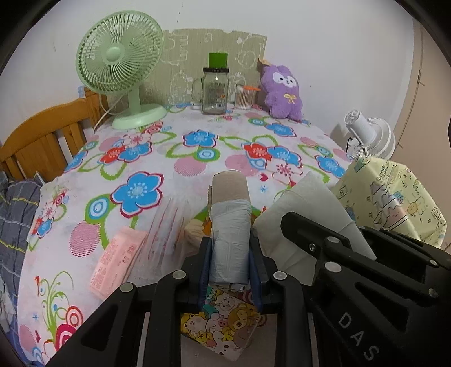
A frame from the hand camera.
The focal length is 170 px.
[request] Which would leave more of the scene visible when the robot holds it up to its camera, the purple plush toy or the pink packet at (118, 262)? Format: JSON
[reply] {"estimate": "the pink packet"}
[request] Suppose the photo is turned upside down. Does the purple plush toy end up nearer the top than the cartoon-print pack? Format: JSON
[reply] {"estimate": "no"}
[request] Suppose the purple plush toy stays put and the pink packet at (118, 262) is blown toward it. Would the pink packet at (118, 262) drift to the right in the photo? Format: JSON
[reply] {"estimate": "yes"}
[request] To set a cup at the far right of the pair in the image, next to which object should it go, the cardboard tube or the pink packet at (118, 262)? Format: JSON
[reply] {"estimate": "the cardboard tube"}
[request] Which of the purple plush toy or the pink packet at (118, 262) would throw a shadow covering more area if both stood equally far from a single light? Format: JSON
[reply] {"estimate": "the purple plush toy"}
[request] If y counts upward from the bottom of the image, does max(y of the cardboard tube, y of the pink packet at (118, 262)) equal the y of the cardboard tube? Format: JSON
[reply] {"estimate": "yes"}
